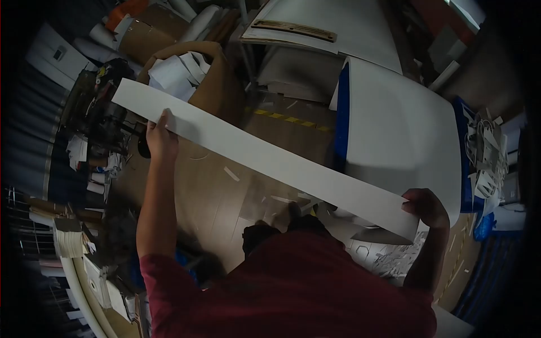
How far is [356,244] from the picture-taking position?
1283 millimetres

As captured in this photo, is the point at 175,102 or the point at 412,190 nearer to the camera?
the point at 412,190

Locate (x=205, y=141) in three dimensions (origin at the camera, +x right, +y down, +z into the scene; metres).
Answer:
(-0.148, -0.056, 0.389)

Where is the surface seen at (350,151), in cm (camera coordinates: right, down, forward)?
(25.0, -3.9, 47.8)

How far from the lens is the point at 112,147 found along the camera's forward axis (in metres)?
1.656

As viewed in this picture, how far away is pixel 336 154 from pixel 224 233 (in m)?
1.254

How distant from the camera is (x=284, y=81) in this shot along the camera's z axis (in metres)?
1.278

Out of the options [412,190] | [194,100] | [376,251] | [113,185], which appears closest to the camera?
[412,190]

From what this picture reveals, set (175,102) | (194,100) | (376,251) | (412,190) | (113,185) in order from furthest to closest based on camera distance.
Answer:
(113,185) > (376,251) > (194,100) > (175,102) > (412,190)

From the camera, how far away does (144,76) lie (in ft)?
3.267

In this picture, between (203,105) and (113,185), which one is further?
(113,185)

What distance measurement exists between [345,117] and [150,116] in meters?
0.579

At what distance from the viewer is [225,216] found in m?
1.423

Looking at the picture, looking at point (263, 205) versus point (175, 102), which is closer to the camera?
point (175, 102)

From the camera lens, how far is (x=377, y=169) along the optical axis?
1.444ft

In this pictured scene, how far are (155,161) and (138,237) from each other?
17.3 centimetres

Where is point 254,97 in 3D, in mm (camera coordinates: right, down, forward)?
(-124, -631, 1540)

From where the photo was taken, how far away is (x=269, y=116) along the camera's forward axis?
1.548m

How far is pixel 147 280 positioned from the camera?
209 mm

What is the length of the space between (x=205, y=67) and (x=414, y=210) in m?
1.324

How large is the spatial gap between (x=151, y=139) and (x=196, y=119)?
11.8 cm

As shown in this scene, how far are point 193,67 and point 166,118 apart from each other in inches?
37.66

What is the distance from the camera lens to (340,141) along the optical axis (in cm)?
52.1
